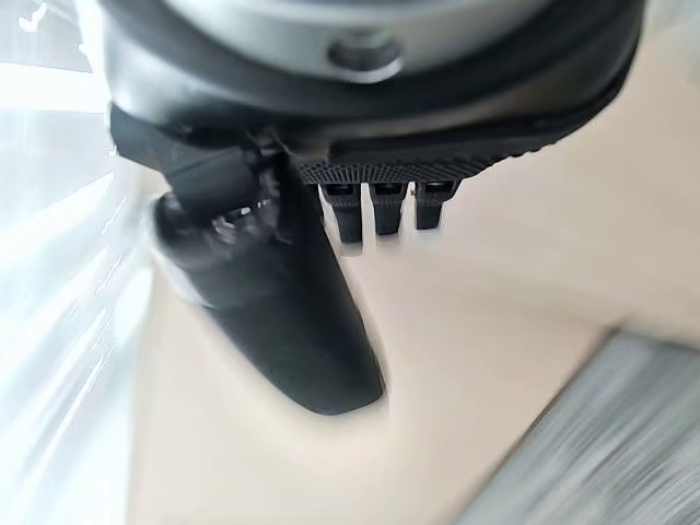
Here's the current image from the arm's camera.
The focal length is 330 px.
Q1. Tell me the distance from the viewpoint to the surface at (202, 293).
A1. I'd say 0.063 m.

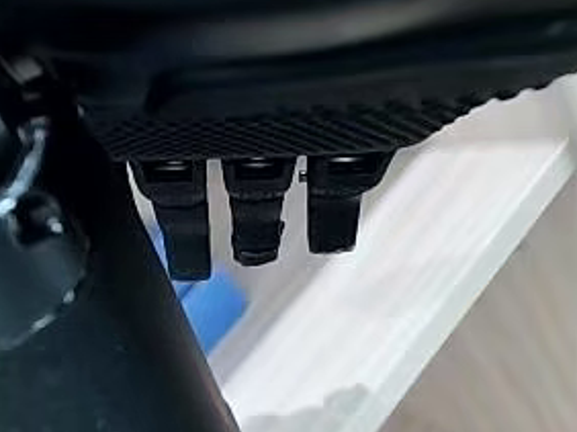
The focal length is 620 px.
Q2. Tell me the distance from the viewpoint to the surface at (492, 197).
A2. I'd say 0.283 m.

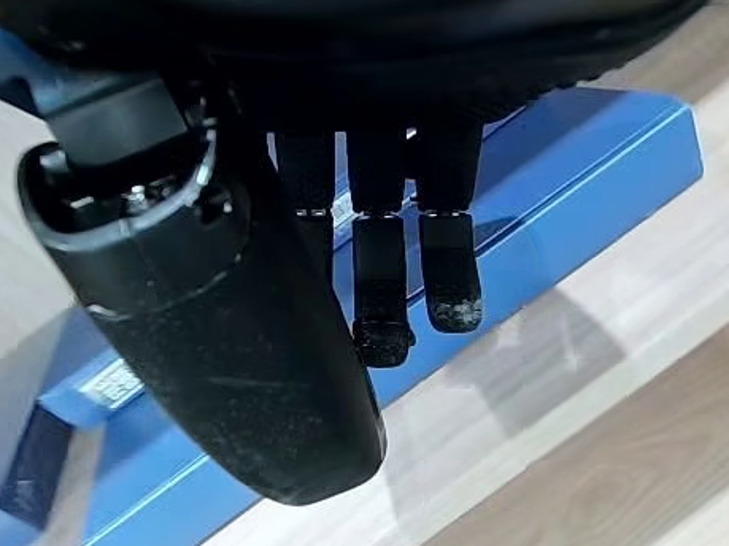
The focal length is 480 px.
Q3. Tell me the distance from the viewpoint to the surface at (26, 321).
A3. I'd say 0.417 m.

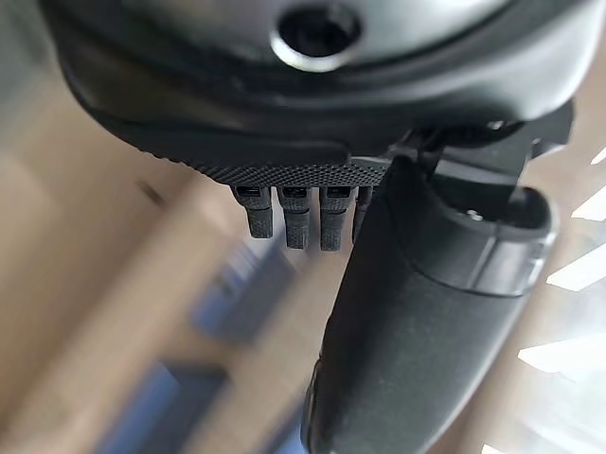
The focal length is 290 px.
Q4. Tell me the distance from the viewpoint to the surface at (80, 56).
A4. I'd say 0.045 m.

